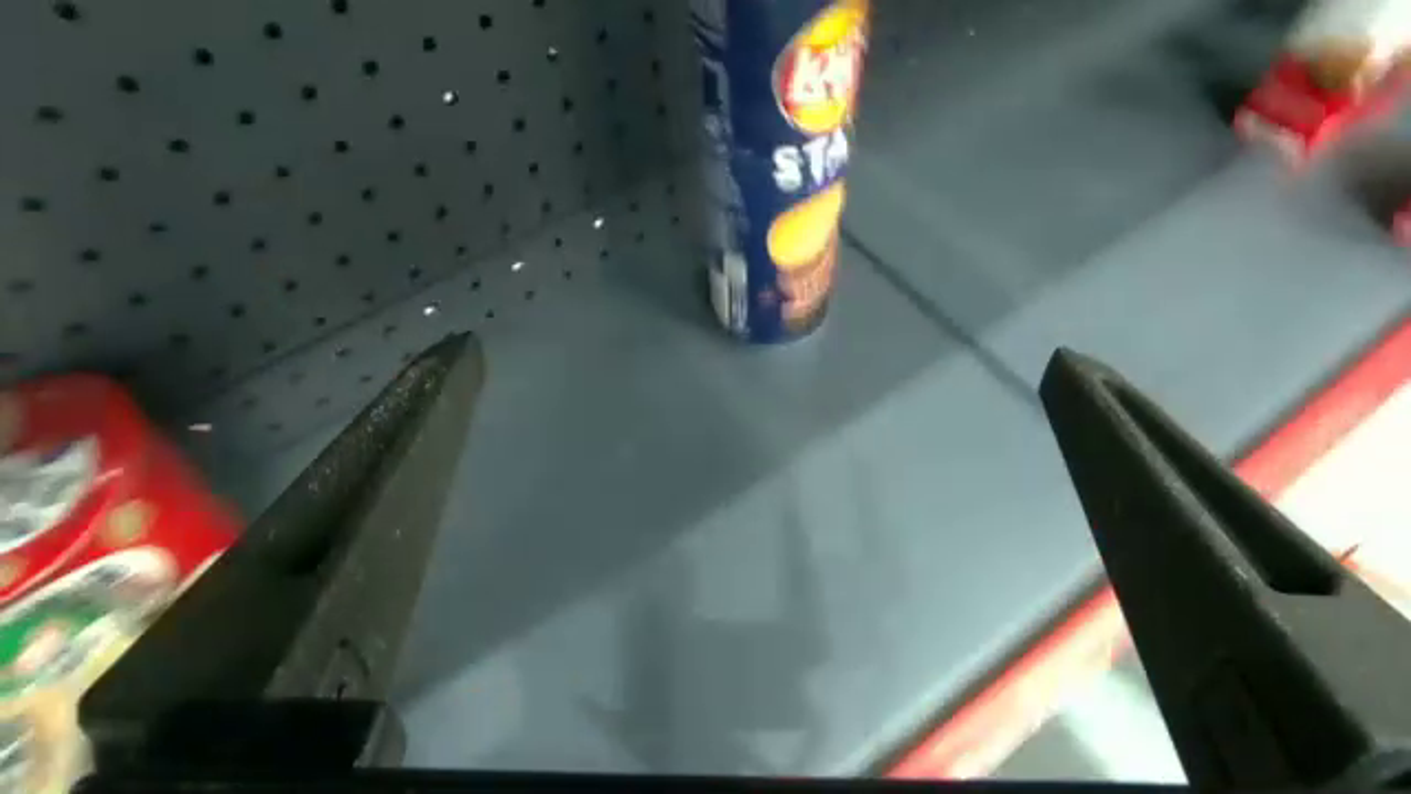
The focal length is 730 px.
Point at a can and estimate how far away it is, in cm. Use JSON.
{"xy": [781, 45], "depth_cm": 27.2}
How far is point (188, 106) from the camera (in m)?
0.231
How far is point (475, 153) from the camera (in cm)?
31.3
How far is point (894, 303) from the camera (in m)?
0.410
